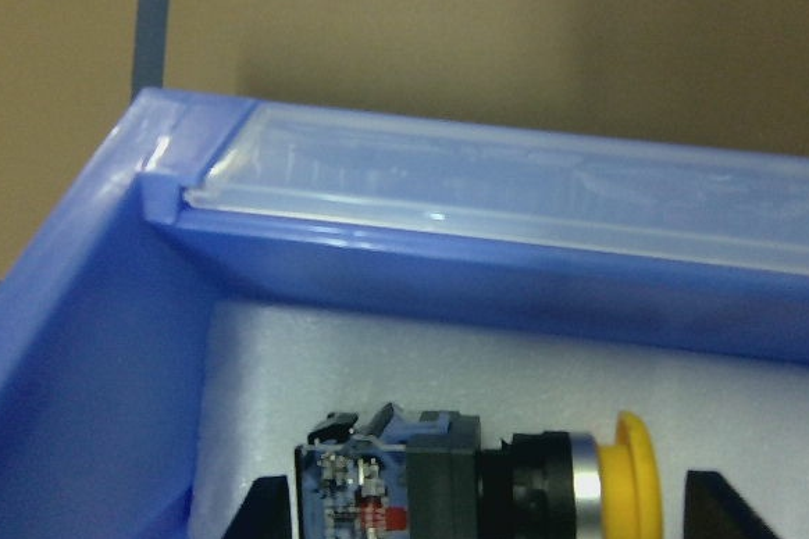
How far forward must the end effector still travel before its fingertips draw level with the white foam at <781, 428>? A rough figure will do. 1 cm
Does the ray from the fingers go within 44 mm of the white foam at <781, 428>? no
